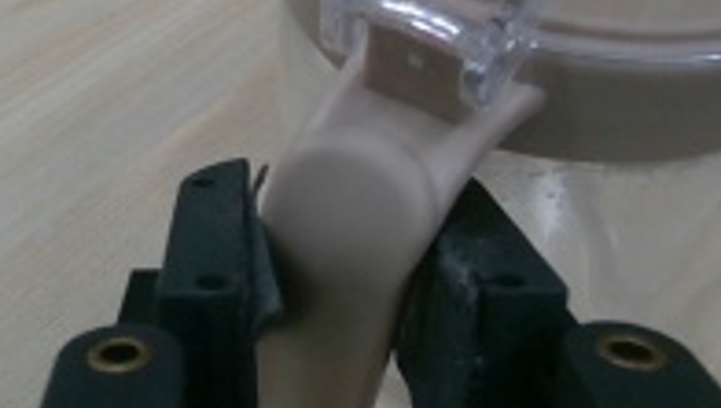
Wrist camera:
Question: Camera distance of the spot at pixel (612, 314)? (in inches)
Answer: 7.1

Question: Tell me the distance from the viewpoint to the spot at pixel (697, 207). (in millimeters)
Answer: 201

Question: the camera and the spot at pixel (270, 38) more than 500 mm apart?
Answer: No.

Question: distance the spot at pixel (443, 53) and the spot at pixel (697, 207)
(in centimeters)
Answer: 15.4

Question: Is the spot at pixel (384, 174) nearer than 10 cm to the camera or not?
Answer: Yes.

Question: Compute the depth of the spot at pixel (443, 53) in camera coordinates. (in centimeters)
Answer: 6.6

